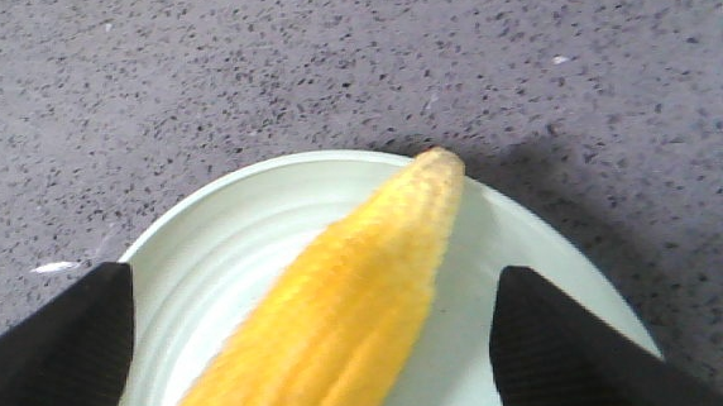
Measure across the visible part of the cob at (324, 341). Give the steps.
Physical span ≈ 3.9 cm
Edges: (266, 296), (387, 390)
Apparent span = √((387 - 266)² + (390 - 296)²) = 153 px
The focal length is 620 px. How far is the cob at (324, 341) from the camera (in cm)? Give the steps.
Distance from the camera = focal length × physical span / apparent span = 620 × 3.9 / 153 = 15.8 cm
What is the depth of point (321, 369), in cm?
15.5
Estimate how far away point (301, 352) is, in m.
0.156
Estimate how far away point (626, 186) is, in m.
0.178
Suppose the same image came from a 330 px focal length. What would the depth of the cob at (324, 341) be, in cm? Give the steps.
Distance from the camera = focal length × physical span / apparent span = 330 × 3.9 / 153 = 8.4 cm
